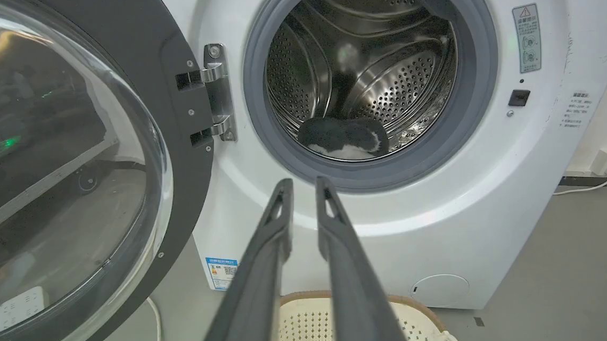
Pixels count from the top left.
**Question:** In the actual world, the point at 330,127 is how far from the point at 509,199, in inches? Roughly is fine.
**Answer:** 14 inches

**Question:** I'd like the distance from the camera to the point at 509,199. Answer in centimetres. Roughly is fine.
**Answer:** 40 centimetres

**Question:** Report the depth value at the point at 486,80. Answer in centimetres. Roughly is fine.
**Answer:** 33 centimetres

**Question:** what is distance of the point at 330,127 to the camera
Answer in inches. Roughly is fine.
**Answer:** 23 inches

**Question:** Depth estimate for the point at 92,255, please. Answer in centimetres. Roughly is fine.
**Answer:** 29 centimetres

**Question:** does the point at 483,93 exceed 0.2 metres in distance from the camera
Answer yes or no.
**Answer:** yes

